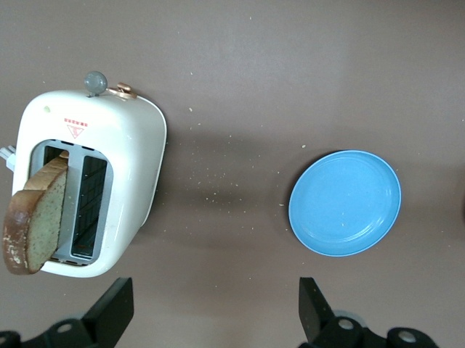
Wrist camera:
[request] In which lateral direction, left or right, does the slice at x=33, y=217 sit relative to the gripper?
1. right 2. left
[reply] 2
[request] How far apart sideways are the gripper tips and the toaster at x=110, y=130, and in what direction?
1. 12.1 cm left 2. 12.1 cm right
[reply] 1
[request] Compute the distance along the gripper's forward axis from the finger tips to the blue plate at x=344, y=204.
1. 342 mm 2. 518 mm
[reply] 1
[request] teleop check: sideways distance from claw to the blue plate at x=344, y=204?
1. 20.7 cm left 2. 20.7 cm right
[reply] 2
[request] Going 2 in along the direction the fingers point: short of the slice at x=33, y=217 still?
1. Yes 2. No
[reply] 1
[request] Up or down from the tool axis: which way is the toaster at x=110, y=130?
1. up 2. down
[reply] 1
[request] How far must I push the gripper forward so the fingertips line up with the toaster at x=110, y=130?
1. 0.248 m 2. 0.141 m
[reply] 2
